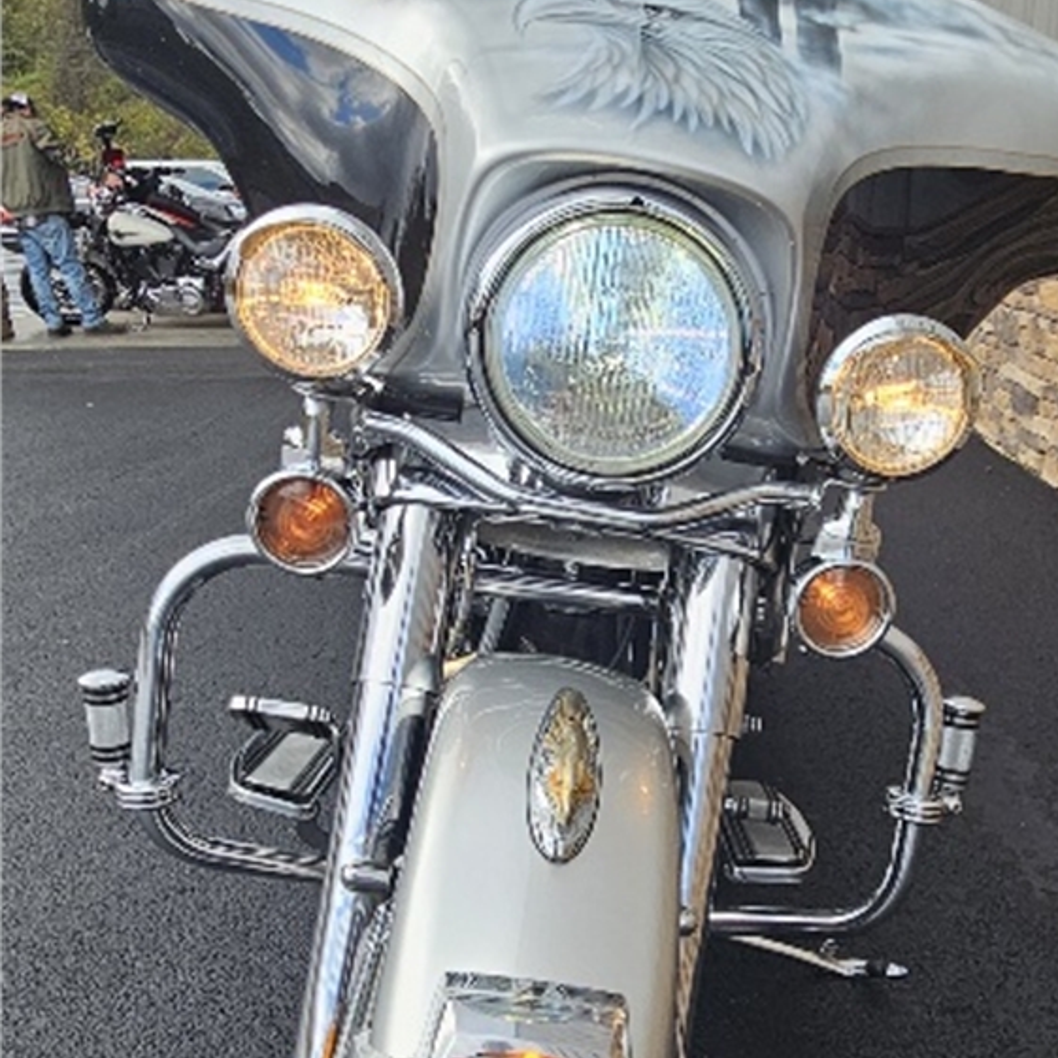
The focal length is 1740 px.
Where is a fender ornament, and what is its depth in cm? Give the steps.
Pixel: (564, 779)
Edge pixels: (557, 860), (570, 689)
Size in pixels = √((570 - 557)² + (860 - 689)²) = 171 px
Actual size ≈ 11.6 cm
Distance = focal length × actual size / size in pixels = 1740 × 11.6 / 171 = 118.0 cm
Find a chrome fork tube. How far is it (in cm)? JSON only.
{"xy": [374, 757], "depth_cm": 131.0}
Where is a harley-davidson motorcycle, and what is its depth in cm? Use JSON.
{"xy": [568, 495], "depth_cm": 127.0}
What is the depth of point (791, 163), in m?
1.206
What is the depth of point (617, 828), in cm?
115.5
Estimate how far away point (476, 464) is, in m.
1.276
